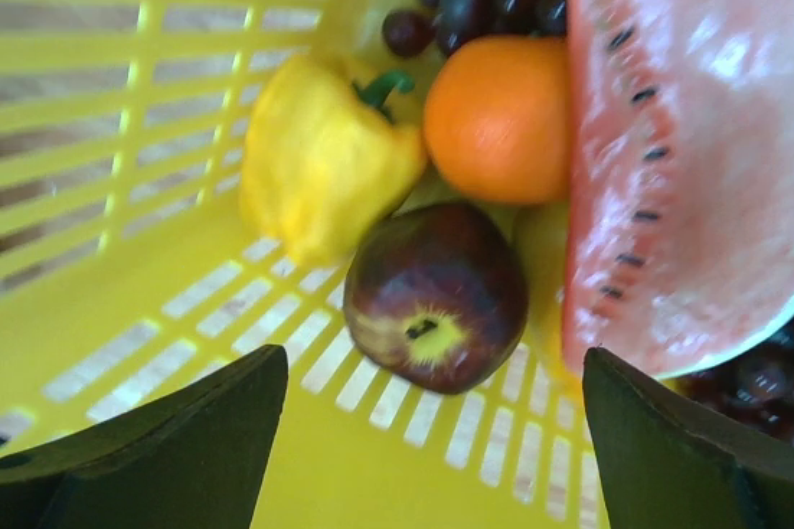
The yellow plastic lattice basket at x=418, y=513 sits nineteen centimetres from the camera.
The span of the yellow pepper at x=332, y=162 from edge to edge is seven centimetres.
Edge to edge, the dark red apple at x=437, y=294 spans seven centimetres.
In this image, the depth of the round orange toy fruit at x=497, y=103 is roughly nineteen centimetres.
